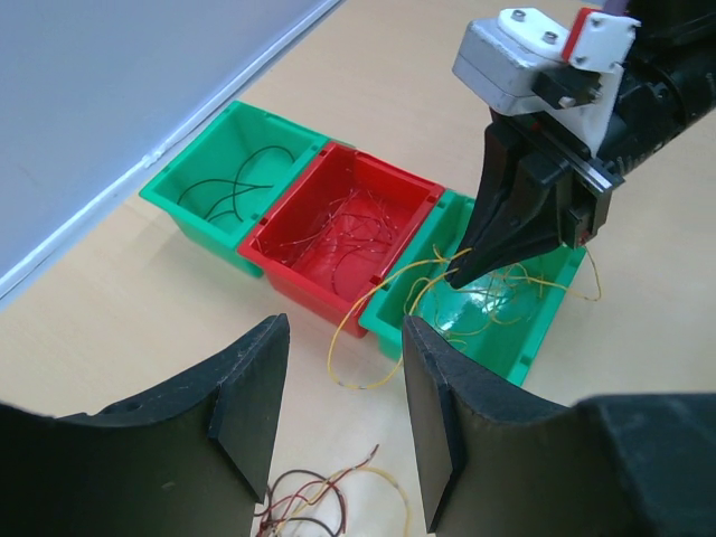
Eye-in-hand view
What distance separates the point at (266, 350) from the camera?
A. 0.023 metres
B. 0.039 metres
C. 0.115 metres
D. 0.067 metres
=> C. 0.115 metres
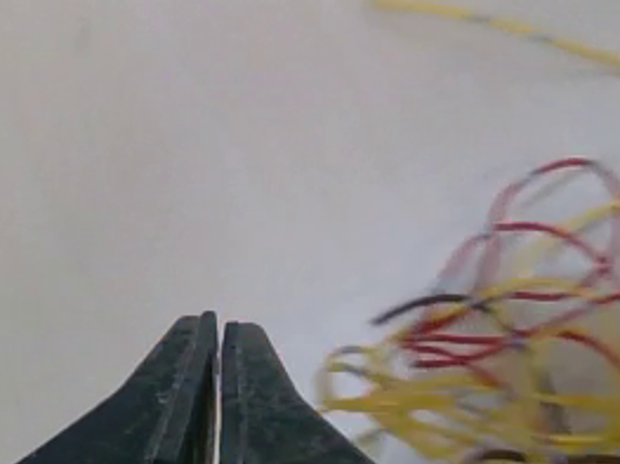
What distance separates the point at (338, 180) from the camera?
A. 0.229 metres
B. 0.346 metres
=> A. 0.229 metres
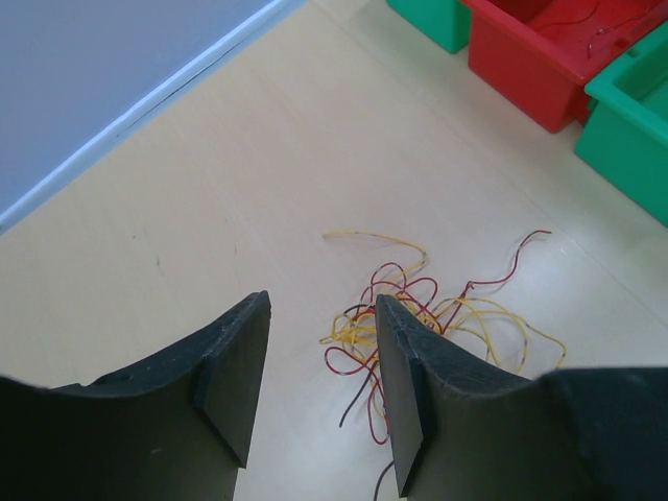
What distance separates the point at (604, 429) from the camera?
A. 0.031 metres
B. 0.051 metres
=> A. 0.031 metres
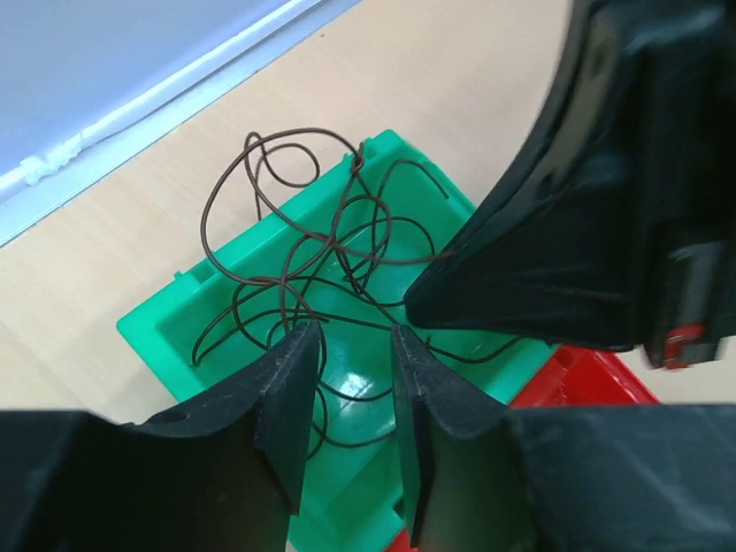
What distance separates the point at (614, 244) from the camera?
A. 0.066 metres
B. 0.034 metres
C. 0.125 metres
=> C. 0.125 metres
